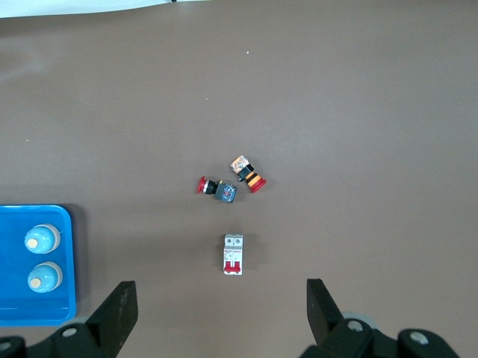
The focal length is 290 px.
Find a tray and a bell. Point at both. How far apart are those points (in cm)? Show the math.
Tray: at (15, 309), depth ≈ 64.5 cm
Bell: at (41, 239), depth ≈ 59.9 cm
Offset in the image plane ≈ 19.0 cm
Depth offset = 64.5 − 59.9 = 4.6 cm
Straight-line distance = √(offset in the image plane² + depth offset²) = √(19.0² + 4.6²) = 19.5 cm
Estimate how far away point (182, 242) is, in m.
0.63
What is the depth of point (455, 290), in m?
0.61
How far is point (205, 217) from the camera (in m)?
0.62
